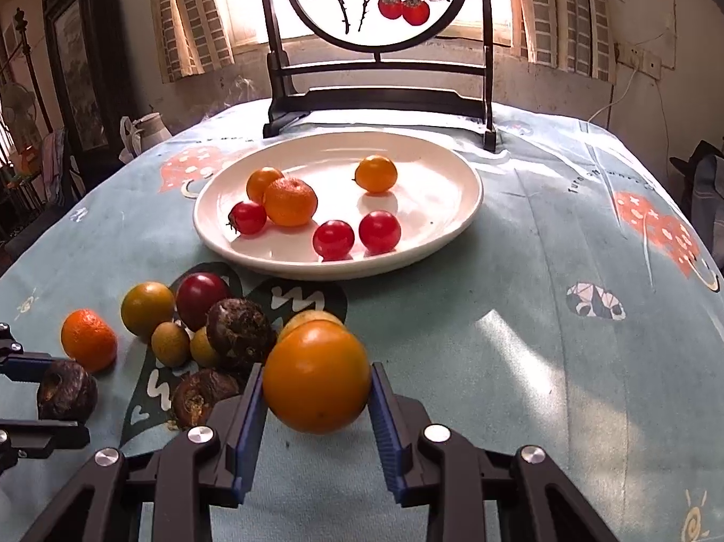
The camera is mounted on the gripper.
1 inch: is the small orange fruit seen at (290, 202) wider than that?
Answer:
yep
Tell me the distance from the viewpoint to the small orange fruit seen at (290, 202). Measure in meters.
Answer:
Estimated at 0.251 meters.
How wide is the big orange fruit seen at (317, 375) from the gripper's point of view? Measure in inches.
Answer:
Something like 1.5 inches.
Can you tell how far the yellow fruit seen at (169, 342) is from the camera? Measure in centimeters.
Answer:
18.5 centimeters.
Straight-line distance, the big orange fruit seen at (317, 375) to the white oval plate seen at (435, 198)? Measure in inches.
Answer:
About 9.3 inches.
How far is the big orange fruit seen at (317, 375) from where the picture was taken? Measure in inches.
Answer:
I'd say 3.8 inches.
